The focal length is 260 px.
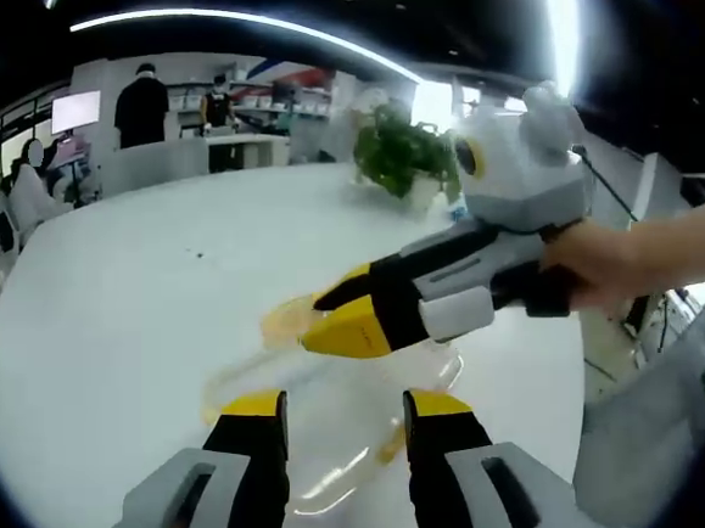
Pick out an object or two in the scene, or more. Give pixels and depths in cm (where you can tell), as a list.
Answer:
- white table [132, 295]: 25.1 cm
- clear plastic container [351, 466]
- potted plant [402, 155]: 60.8 cm

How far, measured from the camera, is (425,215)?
691 mm

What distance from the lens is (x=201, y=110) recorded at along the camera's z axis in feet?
8.931

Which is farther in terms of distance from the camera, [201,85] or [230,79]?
[230,79]

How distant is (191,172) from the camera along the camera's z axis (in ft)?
2.563

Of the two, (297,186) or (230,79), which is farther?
(230,79)

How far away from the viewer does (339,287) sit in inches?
7.07

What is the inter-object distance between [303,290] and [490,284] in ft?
0.868

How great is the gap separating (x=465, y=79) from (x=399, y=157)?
5054 millimetres

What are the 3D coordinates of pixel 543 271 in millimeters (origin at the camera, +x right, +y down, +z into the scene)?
(102, 3, 110)

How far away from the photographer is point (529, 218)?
0.097 meters

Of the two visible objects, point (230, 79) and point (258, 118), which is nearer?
point (230, 79)

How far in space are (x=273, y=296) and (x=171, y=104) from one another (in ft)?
15.426

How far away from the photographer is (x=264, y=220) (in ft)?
1.674

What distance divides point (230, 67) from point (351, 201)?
15.923 ft

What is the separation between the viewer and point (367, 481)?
142 millimetres

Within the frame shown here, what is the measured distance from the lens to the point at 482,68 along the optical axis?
132.83 inches

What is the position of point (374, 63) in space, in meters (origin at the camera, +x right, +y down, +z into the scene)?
(0.492, -4.226, 4.214)
